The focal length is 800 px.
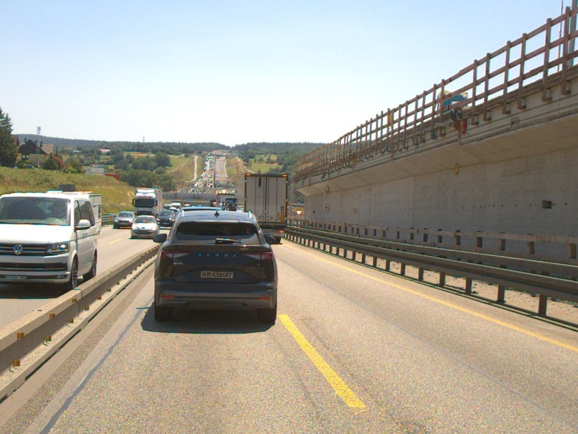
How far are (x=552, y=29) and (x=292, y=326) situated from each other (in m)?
12.6

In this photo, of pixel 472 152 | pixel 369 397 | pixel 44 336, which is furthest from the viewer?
pixel 472 152

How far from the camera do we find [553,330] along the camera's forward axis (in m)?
12.0

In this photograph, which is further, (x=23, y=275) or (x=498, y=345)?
(x=23, y=275)

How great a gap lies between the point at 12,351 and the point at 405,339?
541cm

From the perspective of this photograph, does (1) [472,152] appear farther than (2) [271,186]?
No

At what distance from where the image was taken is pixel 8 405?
20.8 feet

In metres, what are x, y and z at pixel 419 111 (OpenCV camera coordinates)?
(5.30, -4.11, 33.18)

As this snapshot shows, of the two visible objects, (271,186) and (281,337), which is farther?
(271,186)

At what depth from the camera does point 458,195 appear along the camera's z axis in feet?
104

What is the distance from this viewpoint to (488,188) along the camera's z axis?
27.7 metres

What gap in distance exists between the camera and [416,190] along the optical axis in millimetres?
37707

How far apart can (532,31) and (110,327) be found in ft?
50.0

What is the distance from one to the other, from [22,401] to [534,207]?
19.9 metres

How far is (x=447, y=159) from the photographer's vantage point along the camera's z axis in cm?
3155

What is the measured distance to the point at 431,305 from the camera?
14.9 meters

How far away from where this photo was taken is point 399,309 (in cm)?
1415

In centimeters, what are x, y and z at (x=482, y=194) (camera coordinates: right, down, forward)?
(680, -74, 2883)

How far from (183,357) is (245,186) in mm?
38564

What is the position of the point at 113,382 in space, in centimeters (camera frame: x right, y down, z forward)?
(-162, 146, 726)

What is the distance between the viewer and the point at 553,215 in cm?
2269

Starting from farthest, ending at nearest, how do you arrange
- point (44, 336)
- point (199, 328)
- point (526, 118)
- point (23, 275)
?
point (526, 118) → point (23, 275) → point (199, 328) → point (44, 336)

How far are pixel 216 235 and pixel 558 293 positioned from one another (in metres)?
5.94
